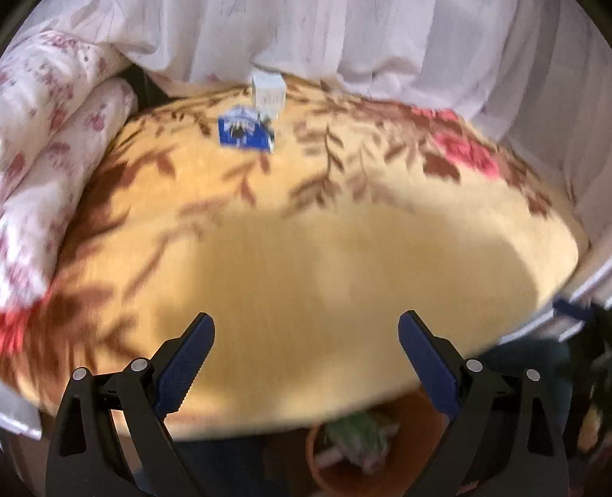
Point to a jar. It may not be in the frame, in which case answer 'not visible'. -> not visible
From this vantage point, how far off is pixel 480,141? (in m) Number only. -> 0.504
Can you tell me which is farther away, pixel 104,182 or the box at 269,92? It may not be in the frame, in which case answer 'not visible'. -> box at 269,92
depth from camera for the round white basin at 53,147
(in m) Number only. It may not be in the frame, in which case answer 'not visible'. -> not visible
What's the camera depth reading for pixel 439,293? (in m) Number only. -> 0.185
